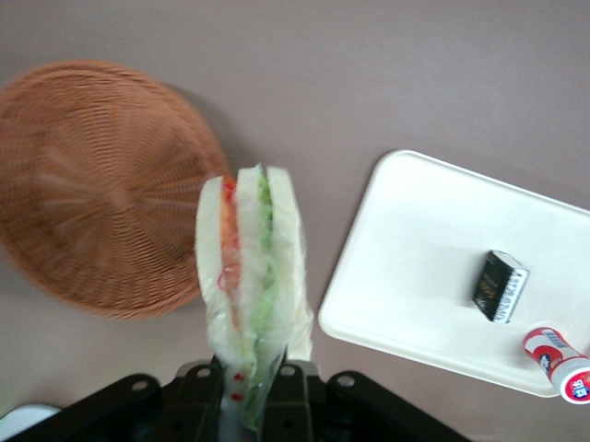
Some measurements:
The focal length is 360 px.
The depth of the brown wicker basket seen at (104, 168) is 16.7in.
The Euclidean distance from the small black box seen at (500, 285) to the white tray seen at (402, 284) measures 4.4in.
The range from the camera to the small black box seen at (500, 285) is 16.2in.
